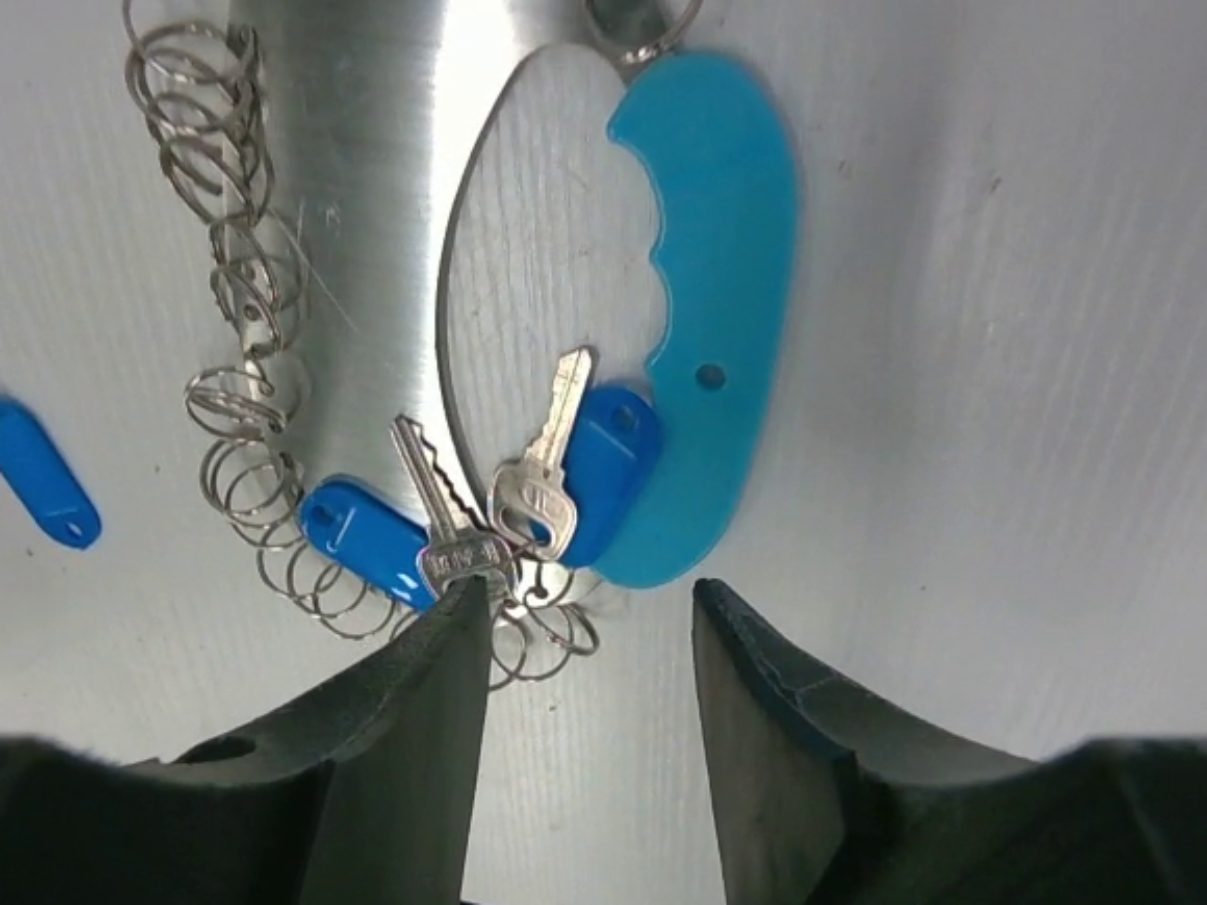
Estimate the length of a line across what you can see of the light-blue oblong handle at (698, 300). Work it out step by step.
Actual span ≈ 10.7 cm
Edges: (689, 566), (708, 55)
Span in the image = √((708 - 689)² + (566 - 55)²) = 511 px
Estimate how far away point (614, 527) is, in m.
0.19
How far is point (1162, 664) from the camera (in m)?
0.18
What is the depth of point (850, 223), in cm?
15.1
